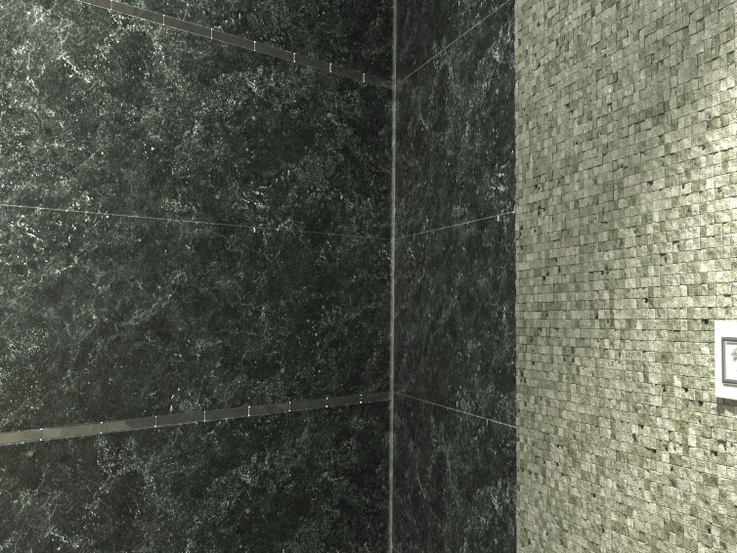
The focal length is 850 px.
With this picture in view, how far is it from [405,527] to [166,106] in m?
1.55

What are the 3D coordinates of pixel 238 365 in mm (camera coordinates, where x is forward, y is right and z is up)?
(2708, -380, -269)

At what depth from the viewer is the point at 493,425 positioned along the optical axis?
2.27 m

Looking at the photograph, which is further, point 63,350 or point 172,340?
point 172,340

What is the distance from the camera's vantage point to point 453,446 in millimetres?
2547

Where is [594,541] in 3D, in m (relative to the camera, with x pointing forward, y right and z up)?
(1.74, 0.47, -0.56)

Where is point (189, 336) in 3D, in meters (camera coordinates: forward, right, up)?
(2.60, -0.50, -0.17)

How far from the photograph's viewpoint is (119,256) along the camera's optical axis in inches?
97.4

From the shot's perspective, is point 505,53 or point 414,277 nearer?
point 505,53

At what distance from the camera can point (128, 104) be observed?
250 cm

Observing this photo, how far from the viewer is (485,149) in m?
2.35

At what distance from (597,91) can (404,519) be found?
1.76m

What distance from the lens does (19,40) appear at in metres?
2.31

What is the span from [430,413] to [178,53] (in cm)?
130

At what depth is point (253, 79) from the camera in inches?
109

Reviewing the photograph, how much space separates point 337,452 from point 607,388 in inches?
56.2

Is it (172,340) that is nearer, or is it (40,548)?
(40,548)

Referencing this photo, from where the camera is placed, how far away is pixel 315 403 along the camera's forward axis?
290cm

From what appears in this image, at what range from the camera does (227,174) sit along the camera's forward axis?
270 cm

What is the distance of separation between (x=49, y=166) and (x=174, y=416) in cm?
75

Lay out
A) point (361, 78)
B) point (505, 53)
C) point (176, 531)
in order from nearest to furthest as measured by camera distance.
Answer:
1. point (505, 53)
2. point (176, 531)
3. point (361, 78)

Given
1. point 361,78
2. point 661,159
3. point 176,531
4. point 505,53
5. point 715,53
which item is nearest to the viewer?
point 715,53

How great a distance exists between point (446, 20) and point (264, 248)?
91 centimetres
